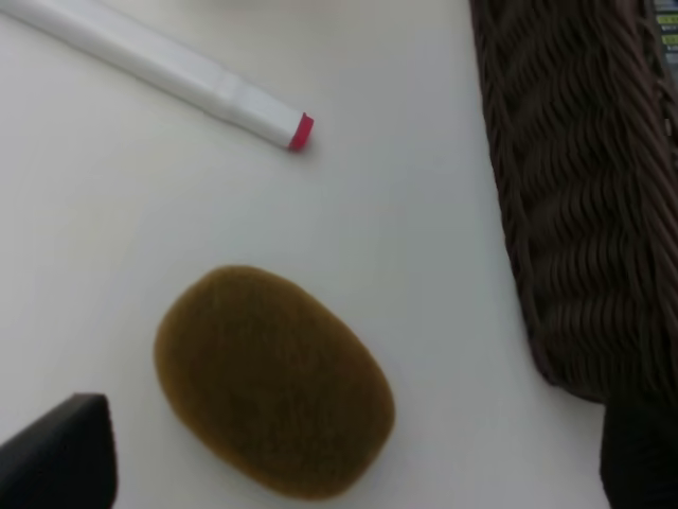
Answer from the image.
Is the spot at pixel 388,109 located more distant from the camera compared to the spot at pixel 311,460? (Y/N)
Y
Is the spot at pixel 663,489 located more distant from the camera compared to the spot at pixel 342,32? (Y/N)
N
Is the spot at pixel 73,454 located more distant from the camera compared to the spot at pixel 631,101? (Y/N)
N
